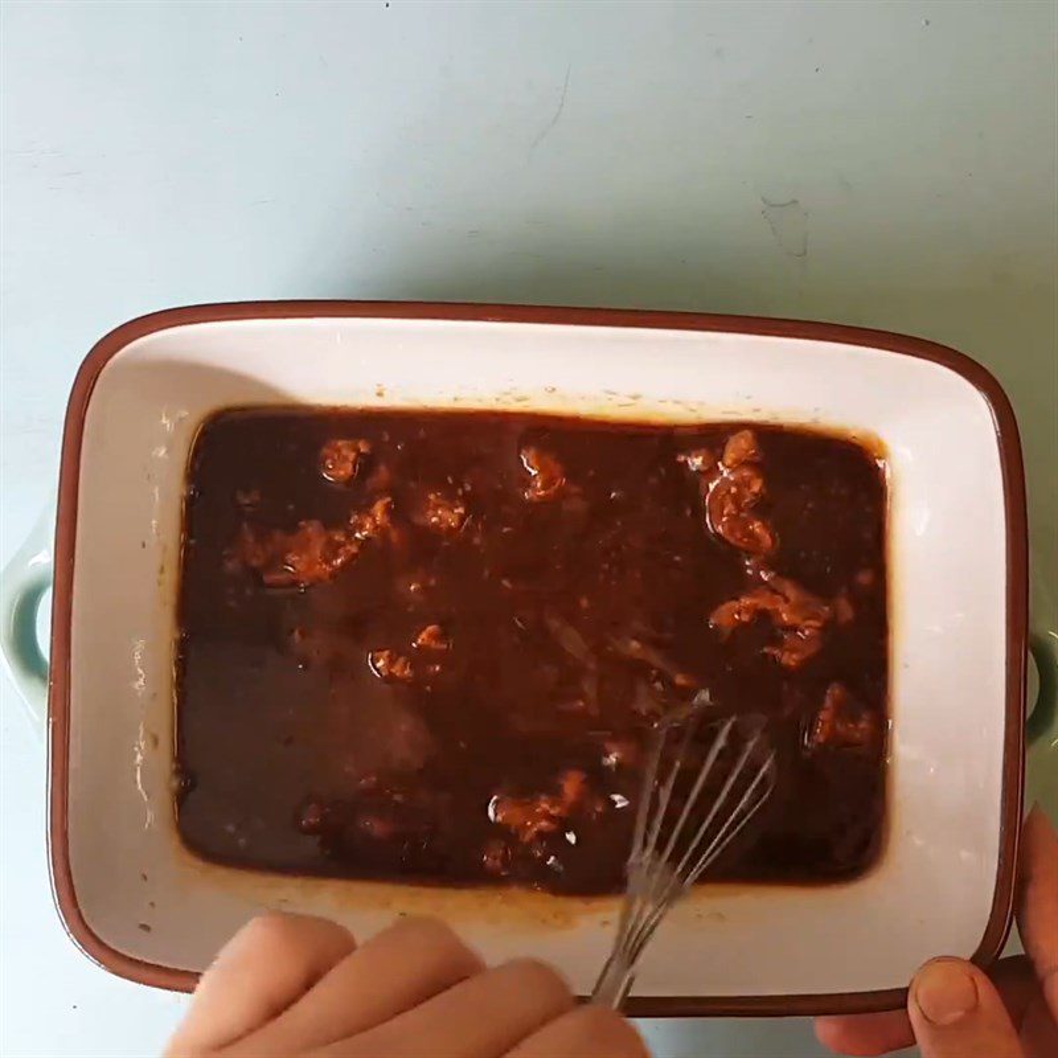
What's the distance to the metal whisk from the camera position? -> Approximately 0.503 metres
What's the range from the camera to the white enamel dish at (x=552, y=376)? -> Approximately 0.496 metres
